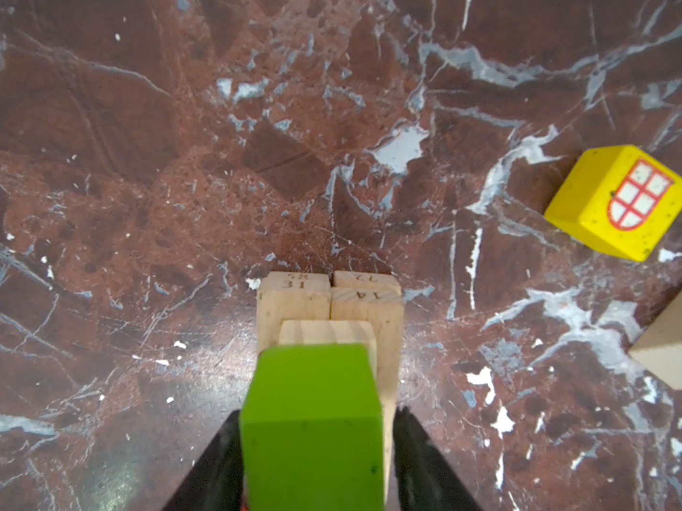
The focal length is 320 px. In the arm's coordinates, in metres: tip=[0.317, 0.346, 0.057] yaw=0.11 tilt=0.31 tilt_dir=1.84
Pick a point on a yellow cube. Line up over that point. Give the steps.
Yellow cube: at (616, 205)
Spot straight below the gripper: (313, 426)
Gap right in the picture ≈ 0.104 m
Gap up in the picture ≈ 0.059 m
Picture right, in the arm's axes = (cos(yaw), sin(yaw)) = (cos(0.11), sin(0.11)) = (0.994, 0.110)
Picture up, in the arm's axes = (-sin(yaw), cos(yaw)) = (-0.110, 0.994)
Move = gap right × picture right + gap up × picture up = 0.104 × (0.994, 0.110) + 0.059 × (-0.110, 0.994) = (0.097, 0.070) m
New position = tip + move = (0.317, 0.346) + (0.097, 0.070) = (0.414, 0.416) m
Length of the move = √(0.097² + 0.070²) = 0.120 m
Lined up already (within 0.02 m)? 0.120 ≥ 0.02, so no
